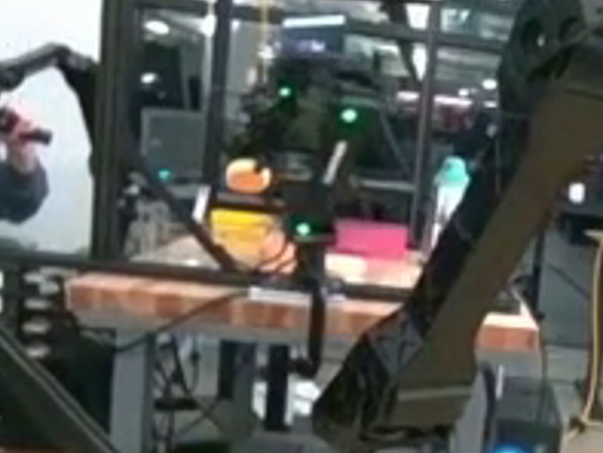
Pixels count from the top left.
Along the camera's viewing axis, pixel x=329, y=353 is 1.72 m out.
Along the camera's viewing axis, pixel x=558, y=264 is 4.56 m out.
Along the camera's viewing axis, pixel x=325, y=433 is 0.69 m out.
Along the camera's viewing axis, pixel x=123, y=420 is 1.78 m out.
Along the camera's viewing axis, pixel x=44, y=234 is 2.07 m out.
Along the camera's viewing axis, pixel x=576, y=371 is 4.46 m out.
